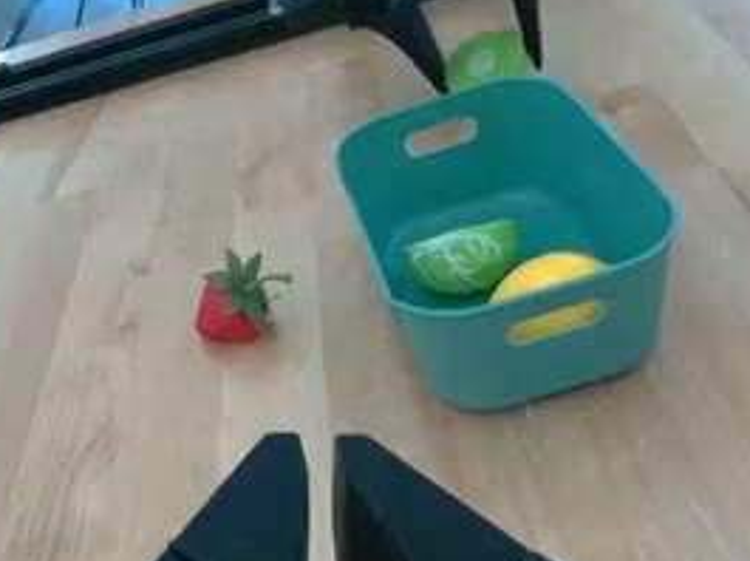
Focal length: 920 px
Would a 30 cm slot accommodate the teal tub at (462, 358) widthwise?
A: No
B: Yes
B
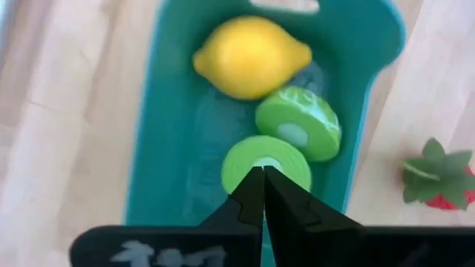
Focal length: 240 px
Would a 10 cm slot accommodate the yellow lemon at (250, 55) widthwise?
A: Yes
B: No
A
